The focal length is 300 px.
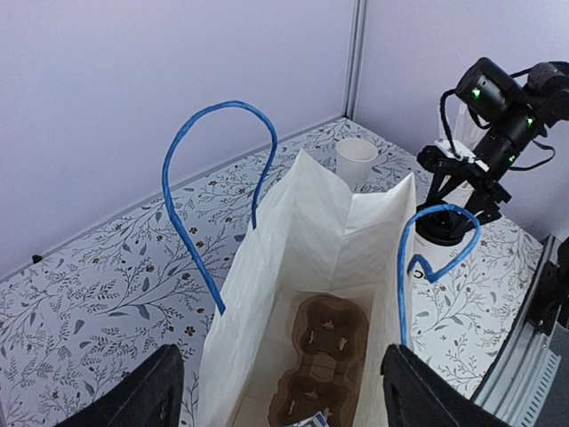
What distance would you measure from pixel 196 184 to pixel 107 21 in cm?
40.7

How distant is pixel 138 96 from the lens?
51.9 centimetres

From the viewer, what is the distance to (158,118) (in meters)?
0.58

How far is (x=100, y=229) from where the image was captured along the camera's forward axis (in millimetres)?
577

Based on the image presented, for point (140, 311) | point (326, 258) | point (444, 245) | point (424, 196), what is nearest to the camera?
point (326, 258)

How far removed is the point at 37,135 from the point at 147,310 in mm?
374

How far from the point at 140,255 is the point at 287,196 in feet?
1.25

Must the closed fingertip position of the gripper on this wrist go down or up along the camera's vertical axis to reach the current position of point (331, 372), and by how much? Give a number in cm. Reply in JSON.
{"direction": "down", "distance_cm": 16.9}

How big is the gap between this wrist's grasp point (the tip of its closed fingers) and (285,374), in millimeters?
322

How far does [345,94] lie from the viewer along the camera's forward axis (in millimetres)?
925

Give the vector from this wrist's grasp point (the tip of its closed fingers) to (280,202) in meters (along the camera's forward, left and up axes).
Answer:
(0.189, 0.002, 0.058)

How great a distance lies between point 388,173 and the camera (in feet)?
2.38

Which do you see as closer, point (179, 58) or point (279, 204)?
point (279, 204)

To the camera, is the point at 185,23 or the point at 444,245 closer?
the point at 444,245

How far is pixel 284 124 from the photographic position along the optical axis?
32.55 inches

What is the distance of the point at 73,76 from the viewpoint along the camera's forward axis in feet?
1.35

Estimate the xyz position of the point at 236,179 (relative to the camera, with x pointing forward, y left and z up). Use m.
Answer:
(0.699, 0.107, 0.070)

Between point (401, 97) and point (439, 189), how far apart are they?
48.5 cm

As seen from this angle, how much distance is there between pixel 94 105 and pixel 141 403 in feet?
1.85

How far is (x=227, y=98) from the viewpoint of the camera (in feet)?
2.17

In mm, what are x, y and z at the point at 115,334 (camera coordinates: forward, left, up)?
(418, 274, -205)

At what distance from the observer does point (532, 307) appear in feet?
1.43

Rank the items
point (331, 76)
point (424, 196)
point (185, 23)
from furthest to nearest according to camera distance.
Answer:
1. point (331, 76)
2. point (424, 196)
3. point (185, 23)

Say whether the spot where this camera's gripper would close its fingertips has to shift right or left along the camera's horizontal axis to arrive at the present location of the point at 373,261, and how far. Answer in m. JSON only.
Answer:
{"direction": "right", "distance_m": 0.109}

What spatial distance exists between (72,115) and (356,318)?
597 mm

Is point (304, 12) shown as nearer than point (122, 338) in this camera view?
No

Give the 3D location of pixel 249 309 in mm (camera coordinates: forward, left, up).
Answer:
(223, 25, -77)
